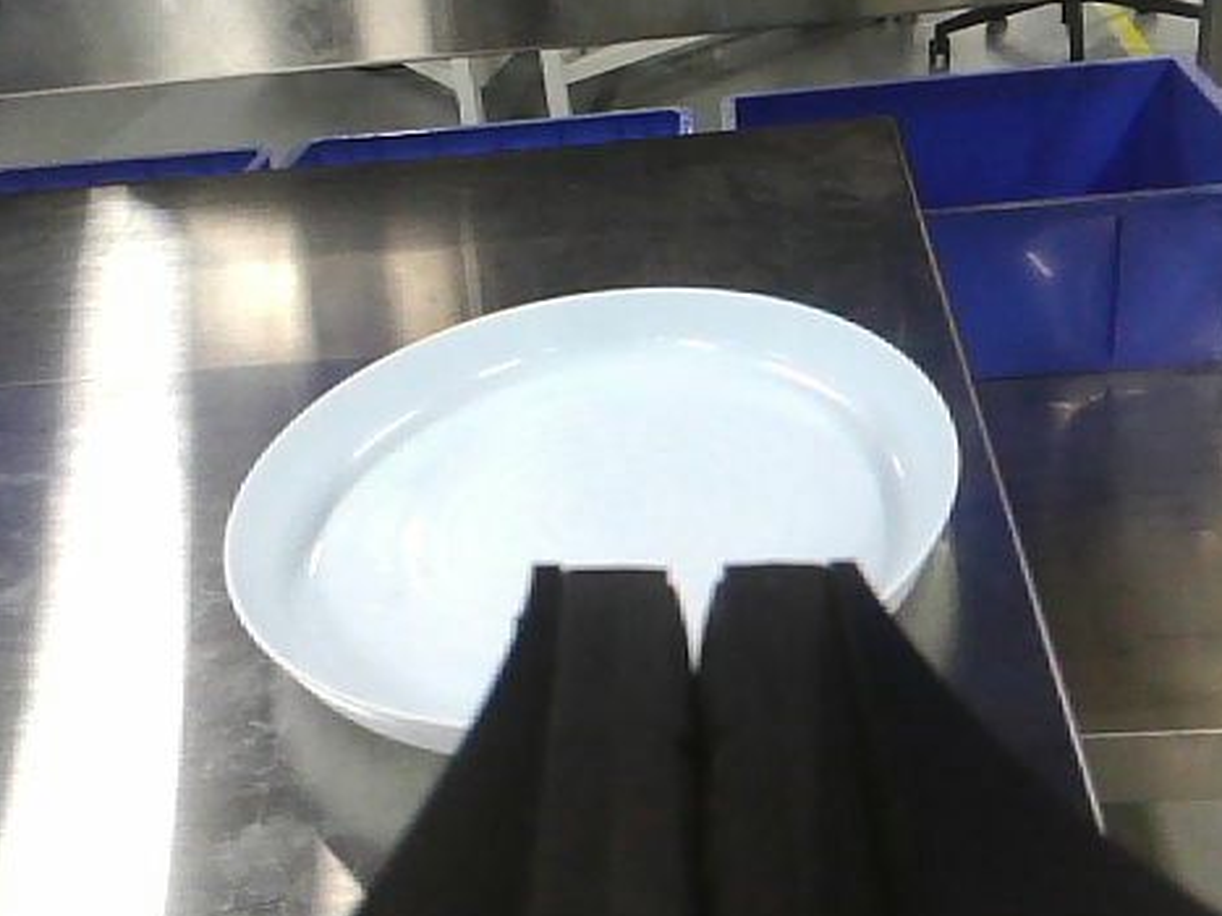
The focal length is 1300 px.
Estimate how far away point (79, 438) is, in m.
0.413
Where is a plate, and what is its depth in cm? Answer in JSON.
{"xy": [692, 433], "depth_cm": 36.8}
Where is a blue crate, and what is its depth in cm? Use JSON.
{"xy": [1102, 202], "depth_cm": 104.8}
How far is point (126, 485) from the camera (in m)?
0.385
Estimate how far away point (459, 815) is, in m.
0.083
